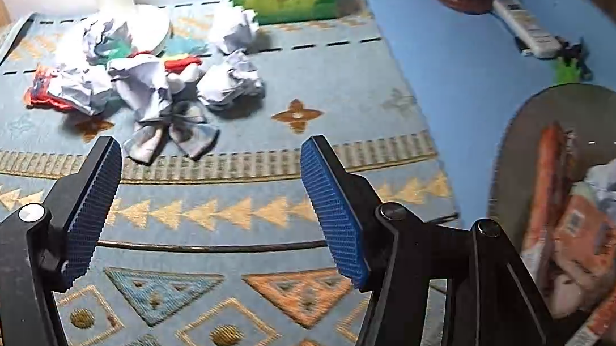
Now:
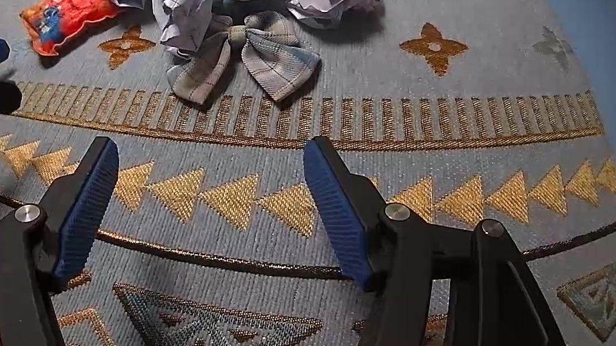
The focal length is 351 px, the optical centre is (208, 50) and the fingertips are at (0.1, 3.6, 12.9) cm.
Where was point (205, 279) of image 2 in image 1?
[156, 258]
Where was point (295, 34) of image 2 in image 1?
[202, 115]
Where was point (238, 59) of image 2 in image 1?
[167, 133]
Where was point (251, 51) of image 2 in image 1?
[175, 128]
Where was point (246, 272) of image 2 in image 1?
[178, 252]
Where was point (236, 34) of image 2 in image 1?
[165, 118]
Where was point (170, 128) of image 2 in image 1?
[128, 177]
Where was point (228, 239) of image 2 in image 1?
[167, 236]
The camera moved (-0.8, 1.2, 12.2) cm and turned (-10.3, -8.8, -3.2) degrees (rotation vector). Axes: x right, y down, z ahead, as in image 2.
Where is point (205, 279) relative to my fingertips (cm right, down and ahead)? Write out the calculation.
Same point in image 1: (156, 258)
Lens distortion: large, but it has little effect on this depth
With the camera's turn undone = (156, 258) rotated by (10.3, 8.8, 3.2) degrees = (204, 177)
Disparity in y = 177 - 279 = -102 px
Pixels from centre = 177 - 50 = 127 px
Depth = (focal length * move down - pixels from centre * move ahead) / disparity = (351 * 1.2 - 127 * 12.2) / (-102) = (421.2 - 1549.4) / (-102) = -1128.2 / (-102) = 11.1 cm
Right of the camera ≈ -0.1 cm
Down from the camera ≈ 8.6 cm
Offset = (right, down, depth) - fingertips = (-0.1, 8.6, 11.1) - (0.1, 3.6, 12.9) = (-0.2, 5.0, -1.8) cm
Between the fingers? no
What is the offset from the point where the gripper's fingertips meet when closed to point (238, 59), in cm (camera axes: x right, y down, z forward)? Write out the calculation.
Same point in image 1: (167, 133)
Lens distortion: too large to triangulate
Estimated depth ≈ 20.4 cm
Right of the camera = (x - centre x) * depth / focal length = (238 - 208) * 20.4 / 351 = 1.7 cm
Down from the camera = (y - centre y) * depth / focal length = (59 - 50) * 20.4 / 351 = 0.5 cm
Offset = (right, down, depth) - fingertips = (1.7, 0.5, 20.4) - (0.1, 3.6, 12.9) = (1.6, -3.1, 7.5) cm
Between the fingers? no
